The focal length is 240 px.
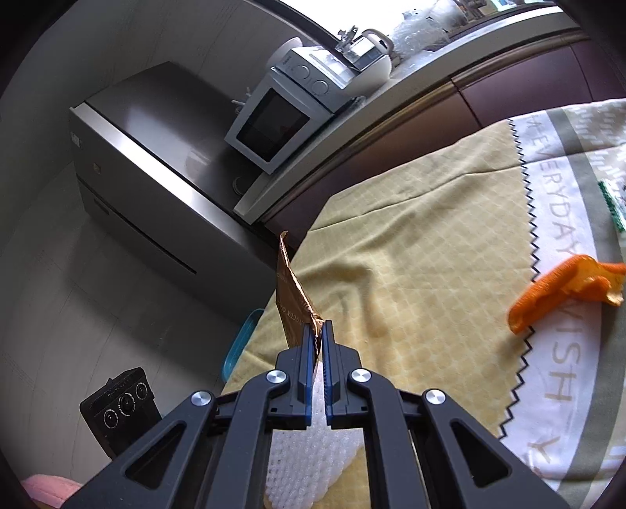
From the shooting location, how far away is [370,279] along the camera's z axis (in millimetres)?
229

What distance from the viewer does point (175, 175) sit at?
692 mm

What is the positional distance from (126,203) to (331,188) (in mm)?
915

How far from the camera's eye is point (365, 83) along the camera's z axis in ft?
1.518

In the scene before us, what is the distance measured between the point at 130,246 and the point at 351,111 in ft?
4.699

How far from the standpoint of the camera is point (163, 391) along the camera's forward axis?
3.876 feet

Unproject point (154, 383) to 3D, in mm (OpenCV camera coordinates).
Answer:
(-1025, 717, 1157)

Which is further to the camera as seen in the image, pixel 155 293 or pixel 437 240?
pixel 155 293

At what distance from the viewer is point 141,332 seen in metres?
1.207

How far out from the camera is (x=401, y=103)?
367 mm

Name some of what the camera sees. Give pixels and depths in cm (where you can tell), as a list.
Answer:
- white printed runner (567,219)
- orange peel (563,289)
- microwave (281,121): 67.1 cm
- green wrapper (616,207)

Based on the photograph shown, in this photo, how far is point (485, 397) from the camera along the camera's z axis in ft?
0.310

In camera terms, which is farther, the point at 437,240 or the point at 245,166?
the point at 245,166

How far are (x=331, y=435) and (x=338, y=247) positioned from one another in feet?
0.768

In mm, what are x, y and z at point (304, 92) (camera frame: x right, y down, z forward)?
(-31, -525, 565)

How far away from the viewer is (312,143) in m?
0.607

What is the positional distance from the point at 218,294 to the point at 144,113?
3.311 feet

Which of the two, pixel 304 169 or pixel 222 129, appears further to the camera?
pixel 222 129
